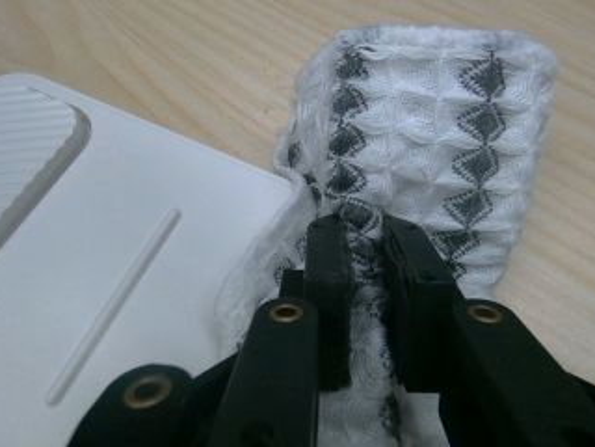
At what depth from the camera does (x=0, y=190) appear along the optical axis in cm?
14.1

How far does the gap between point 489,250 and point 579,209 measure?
0.06m

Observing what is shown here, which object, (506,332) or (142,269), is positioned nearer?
(506,332)

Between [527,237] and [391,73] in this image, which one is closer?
[391,73]

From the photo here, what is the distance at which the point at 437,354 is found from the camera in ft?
0.24

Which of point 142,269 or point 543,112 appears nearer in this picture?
point 543,112

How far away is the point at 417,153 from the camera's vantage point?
0.291 feet

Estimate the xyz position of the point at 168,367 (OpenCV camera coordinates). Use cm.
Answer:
(-1.9, 2.2, 6.2)

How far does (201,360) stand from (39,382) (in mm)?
46

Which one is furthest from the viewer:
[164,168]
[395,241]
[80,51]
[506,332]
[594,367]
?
[80,51]

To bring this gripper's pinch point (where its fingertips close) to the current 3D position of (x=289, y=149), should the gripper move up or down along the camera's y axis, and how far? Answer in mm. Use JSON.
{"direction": "up", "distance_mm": 29}

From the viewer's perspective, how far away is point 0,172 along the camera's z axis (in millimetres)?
144

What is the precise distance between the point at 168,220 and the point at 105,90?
2.53 inches

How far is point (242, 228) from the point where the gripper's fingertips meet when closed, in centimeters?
3.9

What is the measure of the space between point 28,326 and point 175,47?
0.375 feet

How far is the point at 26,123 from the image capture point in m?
0.15

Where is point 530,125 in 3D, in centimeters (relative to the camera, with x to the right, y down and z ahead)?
(5.1, -2.1, 8.5)

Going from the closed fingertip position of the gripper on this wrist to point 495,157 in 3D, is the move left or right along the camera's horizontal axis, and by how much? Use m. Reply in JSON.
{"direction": "right", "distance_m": 0.027}

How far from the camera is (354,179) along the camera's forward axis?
0.09 metres

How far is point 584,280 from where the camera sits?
0.388 feet

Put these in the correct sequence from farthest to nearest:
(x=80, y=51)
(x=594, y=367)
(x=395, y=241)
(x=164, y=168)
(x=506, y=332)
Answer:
1. (x=80, y=51)
2. (x=164, y=168)
3. (x=594, y=367)
4. (x=395, y=241)
5. (x=506, y=332)

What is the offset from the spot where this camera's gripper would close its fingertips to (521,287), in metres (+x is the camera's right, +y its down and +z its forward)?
(0.052, 0.013, 0.007)

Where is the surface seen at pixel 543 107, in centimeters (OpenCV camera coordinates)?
(5.4, -2.6, 8.5)

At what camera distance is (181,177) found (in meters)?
0.14

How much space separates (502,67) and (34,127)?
0.15 metres

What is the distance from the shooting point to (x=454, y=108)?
0.09 meters

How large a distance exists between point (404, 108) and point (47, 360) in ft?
0.38
